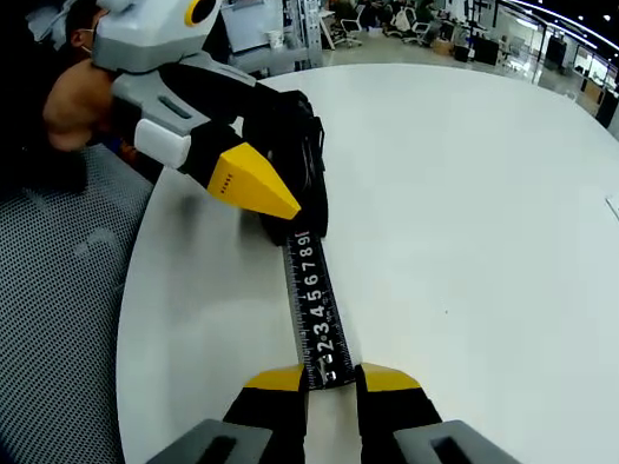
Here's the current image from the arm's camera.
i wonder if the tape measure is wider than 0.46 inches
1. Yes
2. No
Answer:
1
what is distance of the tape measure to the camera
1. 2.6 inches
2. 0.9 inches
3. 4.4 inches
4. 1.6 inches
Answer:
3
